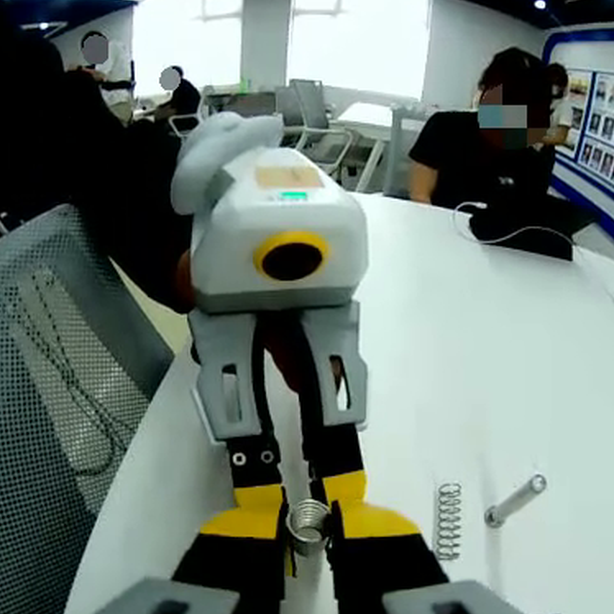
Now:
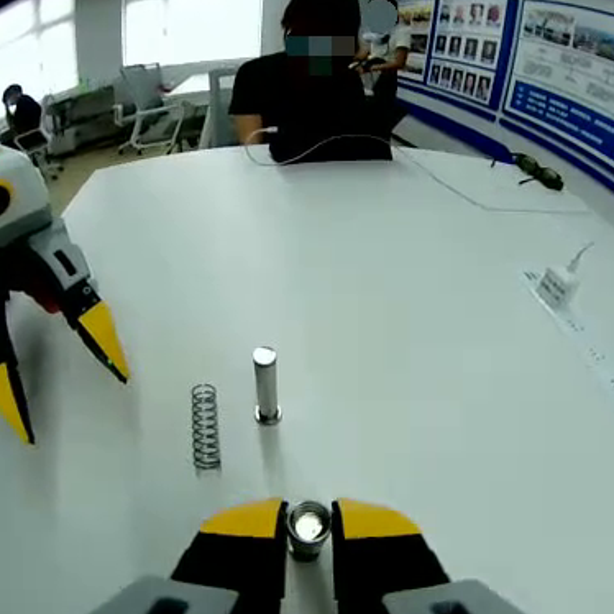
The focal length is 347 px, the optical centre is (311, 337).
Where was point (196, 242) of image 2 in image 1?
[420, 313]
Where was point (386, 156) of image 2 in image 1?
[568, 257]
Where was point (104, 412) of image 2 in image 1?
hidden
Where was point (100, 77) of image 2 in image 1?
[262, 81]
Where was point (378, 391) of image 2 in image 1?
[568, 510]
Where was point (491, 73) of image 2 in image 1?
out of view
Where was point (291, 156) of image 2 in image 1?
[492, 237]
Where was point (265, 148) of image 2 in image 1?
[466, 219]
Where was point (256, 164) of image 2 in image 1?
[460, 236]
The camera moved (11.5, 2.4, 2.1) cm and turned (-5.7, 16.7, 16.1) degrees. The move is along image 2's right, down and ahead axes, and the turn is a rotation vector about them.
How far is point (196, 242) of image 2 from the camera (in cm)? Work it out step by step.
In image 1: (420, 313)
Lens distortion: too large to triangulate
Depth by eye ≈ 33.9 cm
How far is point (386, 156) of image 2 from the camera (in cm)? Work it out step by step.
In image 1: (568, 257)
Lens distortion: too large to triangulate
Depth by eye ≈ 57.9 cm
